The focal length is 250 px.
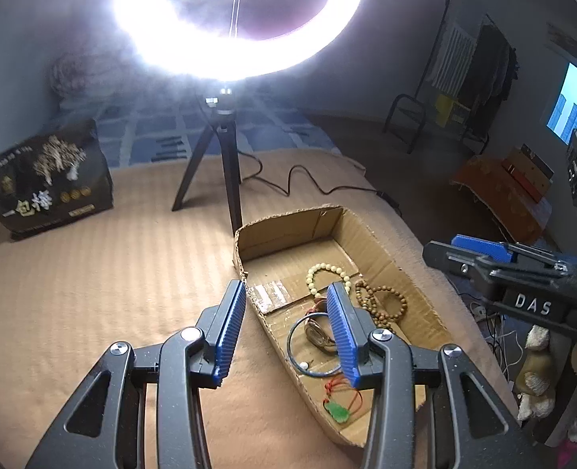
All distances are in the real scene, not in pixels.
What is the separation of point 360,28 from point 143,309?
1923 millimetres

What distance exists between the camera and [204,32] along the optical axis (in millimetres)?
178

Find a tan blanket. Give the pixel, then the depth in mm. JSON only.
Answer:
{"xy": [84, 277], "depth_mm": 241}

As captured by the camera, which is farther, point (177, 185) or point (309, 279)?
point (177, 185)

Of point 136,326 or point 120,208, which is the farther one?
point 120,208

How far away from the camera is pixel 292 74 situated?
1.398m

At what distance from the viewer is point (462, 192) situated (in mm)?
1343

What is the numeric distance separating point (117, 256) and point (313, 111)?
5.710 ft

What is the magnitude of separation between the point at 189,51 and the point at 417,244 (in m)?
0.467

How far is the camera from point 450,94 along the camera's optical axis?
1438 millimetres

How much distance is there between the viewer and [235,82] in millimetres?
249

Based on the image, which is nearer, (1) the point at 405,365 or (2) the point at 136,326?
(1) the point at 405,365

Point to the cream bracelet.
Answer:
(328,279)

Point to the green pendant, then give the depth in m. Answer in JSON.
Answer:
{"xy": [338, 410], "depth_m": 0.200}

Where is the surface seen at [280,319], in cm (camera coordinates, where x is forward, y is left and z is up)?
(27.1, 0.9, -9.8)

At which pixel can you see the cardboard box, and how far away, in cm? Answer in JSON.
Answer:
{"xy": [380, 253], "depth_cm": 30.4}

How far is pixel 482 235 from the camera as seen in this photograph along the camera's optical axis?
3.581 feet

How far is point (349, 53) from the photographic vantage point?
1359 mm

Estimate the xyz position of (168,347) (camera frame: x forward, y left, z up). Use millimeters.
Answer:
(69, 40, -38)

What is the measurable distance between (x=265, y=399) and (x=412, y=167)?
1.594 m

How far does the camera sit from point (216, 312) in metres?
0.095
